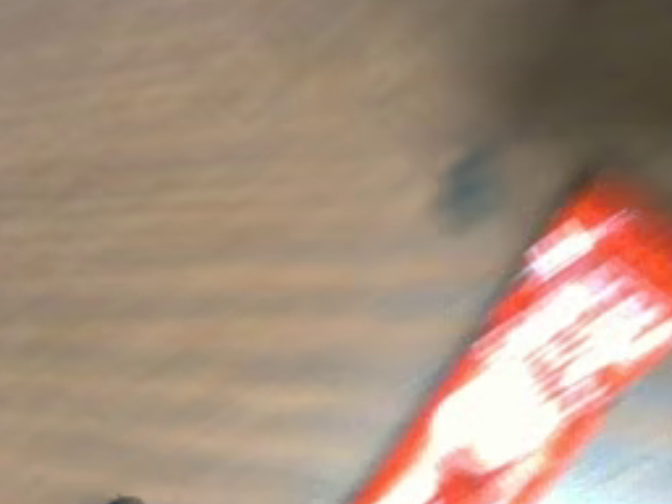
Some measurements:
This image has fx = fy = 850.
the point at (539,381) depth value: 17.6 centimetres
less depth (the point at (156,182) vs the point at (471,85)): The point at (471,85)
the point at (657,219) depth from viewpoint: 16.9 centimetres
